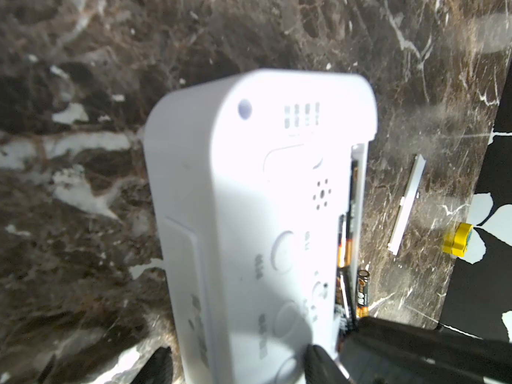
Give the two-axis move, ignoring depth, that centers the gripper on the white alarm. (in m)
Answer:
right by 0.004 / up by 0.077
